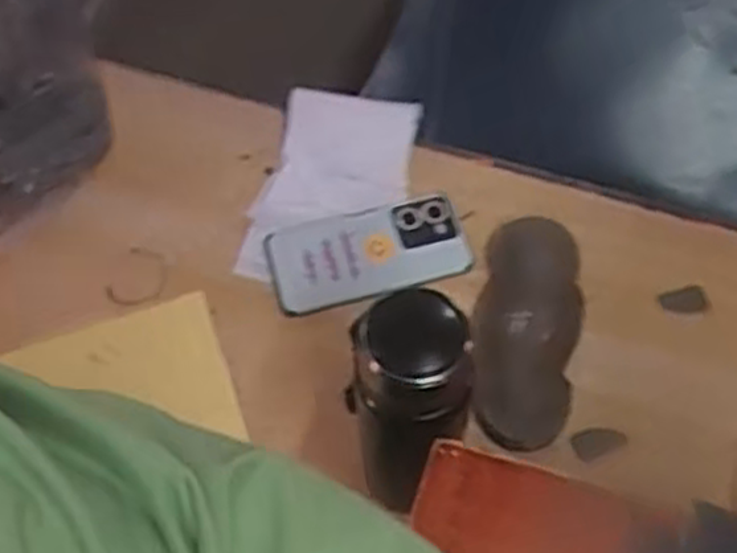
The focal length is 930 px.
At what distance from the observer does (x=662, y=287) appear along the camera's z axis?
77.6cm

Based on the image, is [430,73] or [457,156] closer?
[457,156]

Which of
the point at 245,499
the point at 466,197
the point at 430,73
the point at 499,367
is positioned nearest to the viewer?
the point at 245,499

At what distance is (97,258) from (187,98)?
199mm

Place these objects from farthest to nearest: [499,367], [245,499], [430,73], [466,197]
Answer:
[430,73]
[466,197]
[499,367]
[245,499]

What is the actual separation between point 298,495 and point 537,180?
0.578m

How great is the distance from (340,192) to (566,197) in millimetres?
203

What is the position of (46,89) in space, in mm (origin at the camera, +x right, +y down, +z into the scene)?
(-276, -161, 817)

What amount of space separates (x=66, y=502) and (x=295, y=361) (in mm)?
498

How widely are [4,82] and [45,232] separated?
13.8 cm

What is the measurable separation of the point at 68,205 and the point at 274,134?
0.663 ft

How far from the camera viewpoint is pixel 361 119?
2.905ft

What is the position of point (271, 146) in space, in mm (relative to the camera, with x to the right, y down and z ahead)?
(-93, -126, 911)

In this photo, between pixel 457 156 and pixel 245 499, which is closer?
pixel 245 499

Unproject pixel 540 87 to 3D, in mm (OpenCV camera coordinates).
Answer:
(219, -240, 1178)

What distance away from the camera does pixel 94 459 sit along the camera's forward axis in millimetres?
283

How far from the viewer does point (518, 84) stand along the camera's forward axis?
1179 millimetres

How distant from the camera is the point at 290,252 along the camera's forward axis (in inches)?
31.92

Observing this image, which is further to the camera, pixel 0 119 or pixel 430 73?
pixel 430 73

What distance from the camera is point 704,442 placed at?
0.715 m

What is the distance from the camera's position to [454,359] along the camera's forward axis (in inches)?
20.46

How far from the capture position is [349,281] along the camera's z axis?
81.1 cm

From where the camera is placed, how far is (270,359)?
30.39 inches
